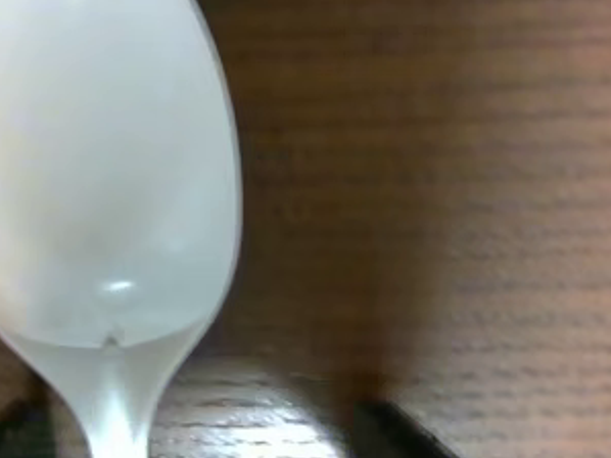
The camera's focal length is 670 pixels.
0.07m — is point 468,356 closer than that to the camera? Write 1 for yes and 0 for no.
0
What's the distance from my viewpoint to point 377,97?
0.086m.
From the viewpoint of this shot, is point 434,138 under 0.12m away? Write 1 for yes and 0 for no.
1
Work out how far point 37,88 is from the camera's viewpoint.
0.077m.
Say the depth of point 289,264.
0.091m.
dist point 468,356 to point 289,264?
0.029m.
